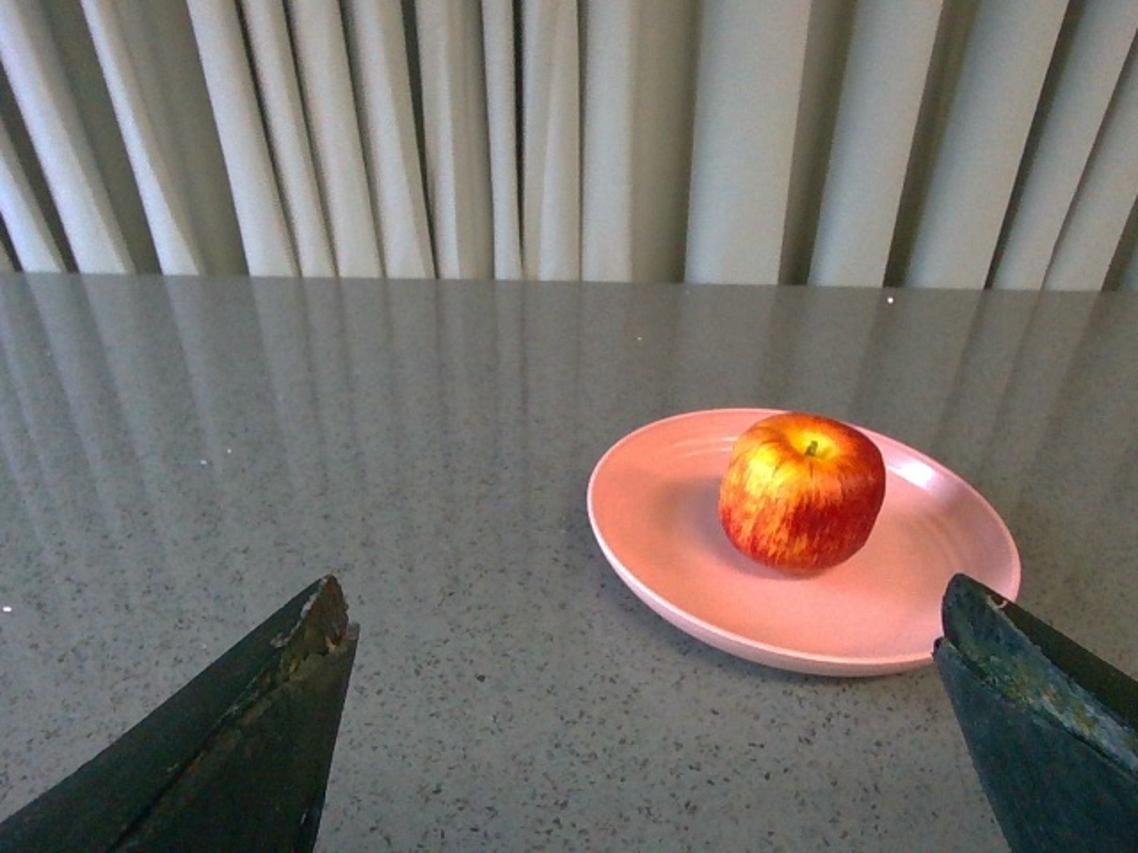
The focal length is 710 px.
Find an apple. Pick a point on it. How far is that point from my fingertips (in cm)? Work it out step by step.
Where the fingertips would meet: pixel (630, 586), depth ≈ 10.2 cm
Apple: pixel (804, 480), depth ≈ 29.3 cm
Ahead = object depth - fingertip depth = 29.3 - 10.2 = 19.1 cm
Right of the fingertips ≈ 8.9 cm
Down from the fingertips ≈ -0.3 cm
Total distance = √(ahead² + right² + down²) = √(19.1² + 8.9² + (-0.3)²) = 21.1 cm
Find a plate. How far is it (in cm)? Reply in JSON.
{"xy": [863, 617], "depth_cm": 30.9}
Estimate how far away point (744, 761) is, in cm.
24.9
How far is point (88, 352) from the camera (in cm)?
56.0
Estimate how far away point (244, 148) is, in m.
0.659
